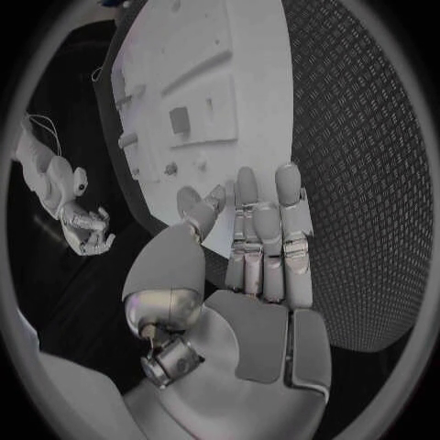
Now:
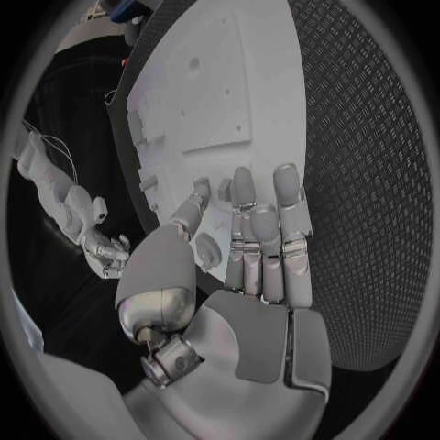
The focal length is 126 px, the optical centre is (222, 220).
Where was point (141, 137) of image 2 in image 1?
[124, 95]
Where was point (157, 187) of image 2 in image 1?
[137, 144]
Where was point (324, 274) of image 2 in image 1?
[327, 216]
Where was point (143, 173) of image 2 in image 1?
[125, 138]
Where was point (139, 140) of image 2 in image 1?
[122, 98]
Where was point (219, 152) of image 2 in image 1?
[198, 80]
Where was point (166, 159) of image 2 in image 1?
[146, 111]
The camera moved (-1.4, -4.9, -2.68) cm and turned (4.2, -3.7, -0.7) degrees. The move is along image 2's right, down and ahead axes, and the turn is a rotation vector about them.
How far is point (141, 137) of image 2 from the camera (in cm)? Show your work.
Match in image 1: (124, 95)
Lens distortion: too large to triangulate
Estimated depth ≈ 20.1 cm
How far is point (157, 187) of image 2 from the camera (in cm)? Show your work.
Match in image 1: (137, 144)
Lens distortion: too large to triangulate
Estimated depth ≈ 25.2 cm
